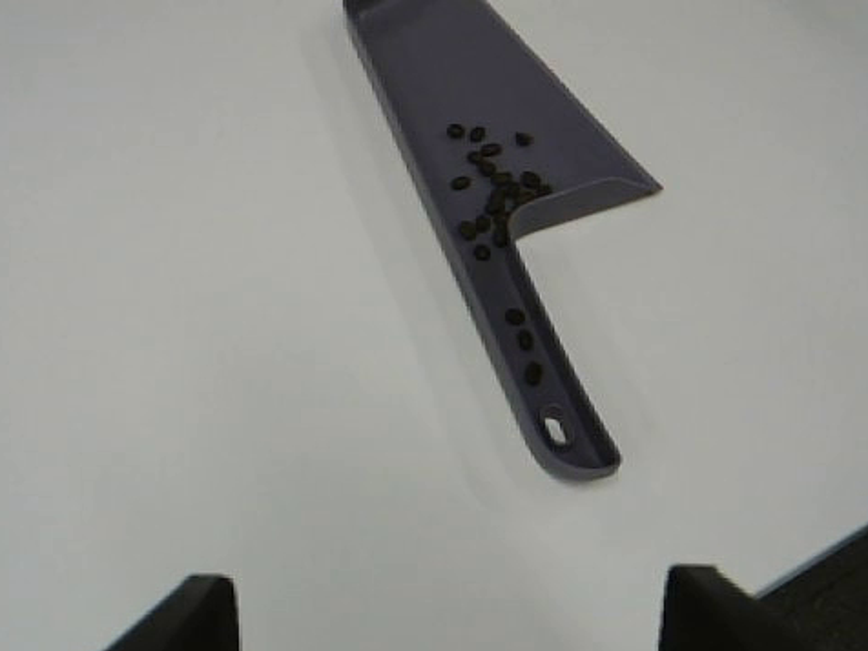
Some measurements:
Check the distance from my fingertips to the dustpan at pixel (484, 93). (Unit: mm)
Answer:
420
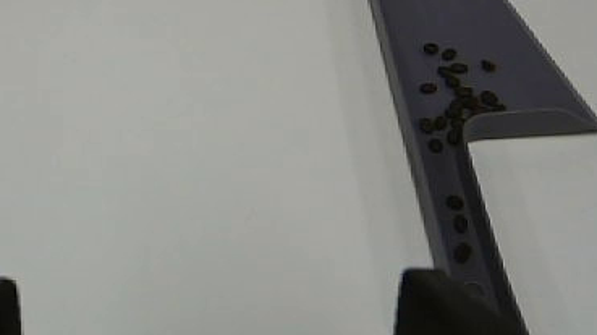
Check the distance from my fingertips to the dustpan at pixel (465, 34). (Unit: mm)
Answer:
448
